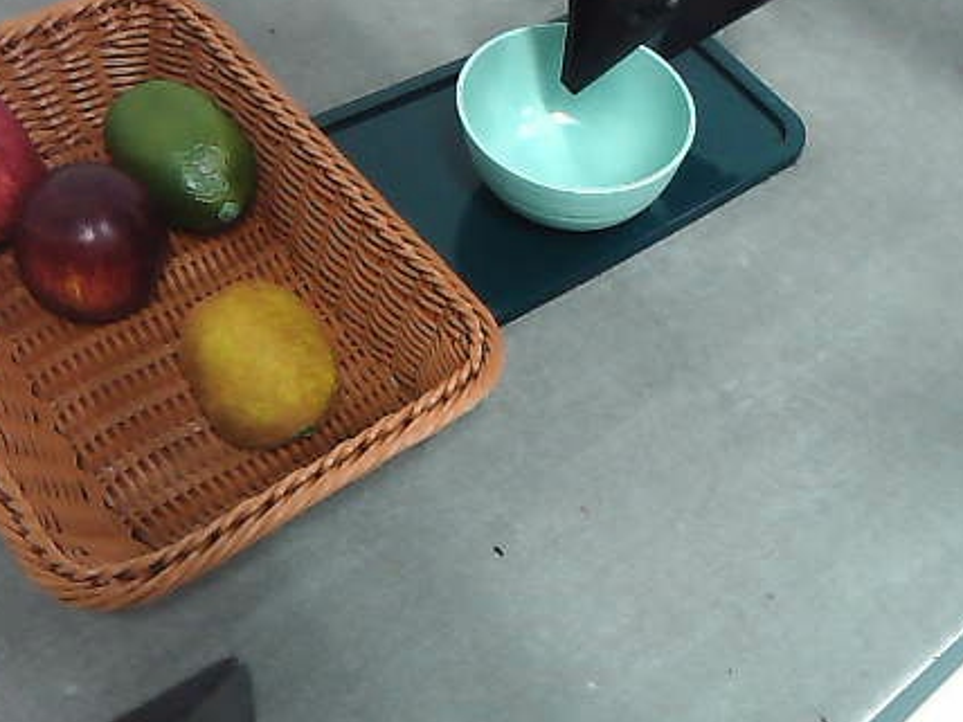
[request] hmm, the green fruit at pixel (185, 149)... left of my hand or right?
[reply] Left
[request] 17 centimetres forward along the gripper axis — would that still leave it short of the green fruit at pixel (185, 149)? True or false?
[reply] True
[request] In the eye-in-hand camera, how far vertically is the green fruit at pixel (185, 149) from the gripper's approach line (cm)? A rough figure will do. Don't use digits.
[reply] Up by three centimetres
[request] Relative to the hand, does the brown wicker basket at pixel (124, 502) fall on the left or right?
[reply] Left
[request] Report fingertip-to-orange fruit at pixel (255, 361) range. In cm, please. A rough figure will do. Don't use digits.
[reply] Thirty-three centimetres
[request] I need the approach-axis distance from the fingertips to the brown wicker basket at pixel (124, 502). In cm, please. A rough figure will do. Don't use digits.
[reply] Twenty-eight centimetres
